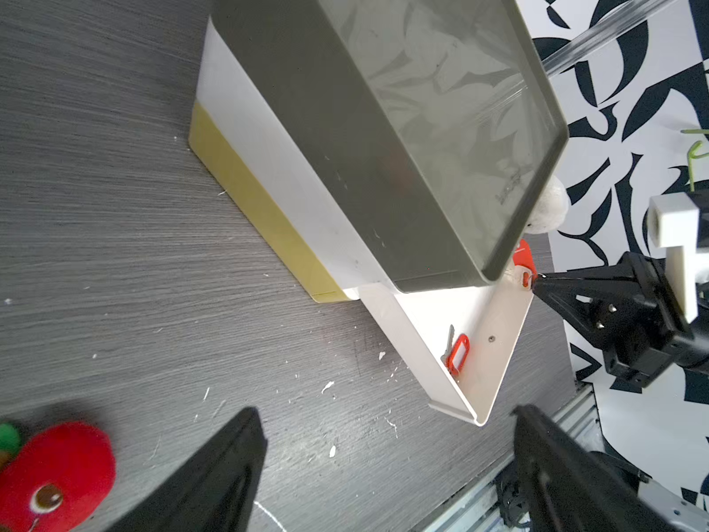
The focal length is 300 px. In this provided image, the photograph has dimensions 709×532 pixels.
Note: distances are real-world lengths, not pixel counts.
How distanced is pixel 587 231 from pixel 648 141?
20.3cm

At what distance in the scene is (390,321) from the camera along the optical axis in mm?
251

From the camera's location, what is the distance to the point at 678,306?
20.8 cm

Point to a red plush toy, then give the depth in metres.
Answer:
(37,473), 0.193 metres

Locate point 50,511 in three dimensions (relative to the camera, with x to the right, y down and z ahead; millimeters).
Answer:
(-170, 129, 191)

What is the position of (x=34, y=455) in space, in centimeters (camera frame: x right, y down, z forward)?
(-18.4, 10.2, 19.6)

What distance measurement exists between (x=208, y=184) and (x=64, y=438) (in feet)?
0.64

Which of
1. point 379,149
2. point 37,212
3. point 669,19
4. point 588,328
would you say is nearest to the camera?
point 379,149

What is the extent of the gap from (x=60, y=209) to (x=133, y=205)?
41 millimetres

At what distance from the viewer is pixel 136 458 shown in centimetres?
24.2

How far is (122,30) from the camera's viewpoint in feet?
0.89

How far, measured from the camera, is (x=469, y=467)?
1.385 feet

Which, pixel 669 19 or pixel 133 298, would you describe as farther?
pixel 669 19

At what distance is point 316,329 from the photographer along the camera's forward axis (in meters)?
0.33

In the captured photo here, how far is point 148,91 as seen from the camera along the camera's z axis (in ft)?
0.91

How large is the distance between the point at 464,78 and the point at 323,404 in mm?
302

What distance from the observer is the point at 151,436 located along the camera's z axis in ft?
0.81

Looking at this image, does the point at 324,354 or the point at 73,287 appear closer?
the point at 73,287
